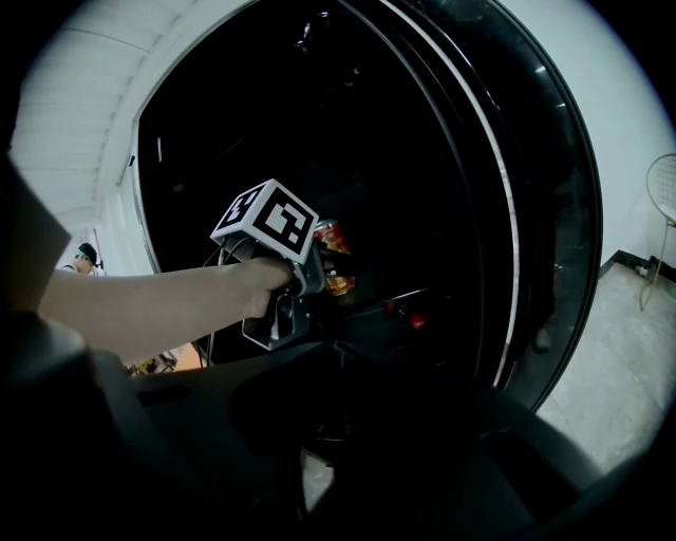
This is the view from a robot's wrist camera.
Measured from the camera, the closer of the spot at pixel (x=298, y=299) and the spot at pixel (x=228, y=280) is the spot at pixel (x=228, y=280).
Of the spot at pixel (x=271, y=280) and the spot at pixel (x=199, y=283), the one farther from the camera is the spot at pixel (x=271, y=280).
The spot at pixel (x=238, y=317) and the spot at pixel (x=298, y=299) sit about 0.07 m from each other.
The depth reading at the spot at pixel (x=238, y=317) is 0.13 m.
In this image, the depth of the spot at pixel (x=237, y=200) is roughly 0.16 m.
